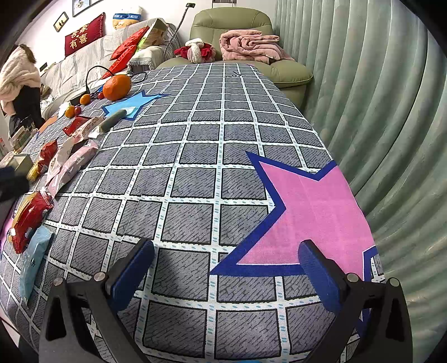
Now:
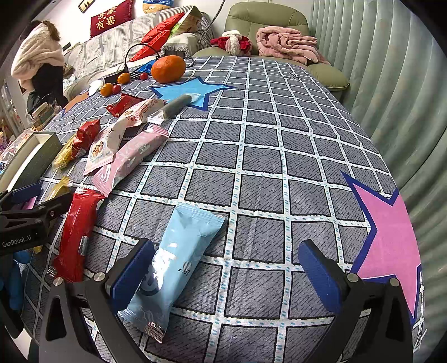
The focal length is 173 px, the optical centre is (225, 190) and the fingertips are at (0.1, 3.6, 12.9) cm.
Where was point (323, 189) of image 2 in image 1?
[214, 170]
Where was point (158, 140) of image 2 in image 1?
[90, 152]
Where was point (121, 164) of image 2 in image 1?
[63, 173]
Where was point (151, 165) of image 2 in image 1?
[85, 171]
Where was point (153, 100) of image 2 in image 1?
[95, 118]
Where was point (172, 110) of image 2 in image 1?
[107, 125]
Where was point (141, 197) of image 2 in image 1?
[73, 195]
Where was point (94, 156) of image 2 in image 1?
[51, 170]
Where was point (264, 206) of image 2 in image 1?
[149, 191]
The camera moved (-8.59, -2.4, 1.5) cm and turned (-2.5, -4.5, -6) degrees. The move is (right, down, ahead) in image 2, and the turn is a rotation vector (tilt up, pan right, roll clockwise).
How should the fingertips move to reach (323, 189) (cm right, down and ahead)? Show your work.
Same point in image 1: (214, 170)
Lens distortion: too large to triangulate
Depth: about 14.2 cm
Right of the camera: about 9.1 cm
Down from the camera: about -0.1 cm
Offset = (right, down, depth) - fingertips = (9.1, -0.1, 14.2) - (0.1, 3.6, 12.9) = (9.0, -3.7, 1.3) cm
If I closed now, would that point be between the fingertips? no
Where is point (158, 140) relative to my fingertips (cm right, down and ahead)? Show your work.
Same point in image 1: (90, 152)
Lens distortion: too large to triangulate
Depth: about 16.9 cm
Right of the camera: about -7.2 cm
Down from the camera: about -5.4 cm
Offset = (right, down, depth) - fingertips = (-7.2, -5.4, 16.9) - (0.1, 3.6, 12.9) = (-7.3, -9.0, 4.0) cm
If I closed now, would that point be between the fingertips? no
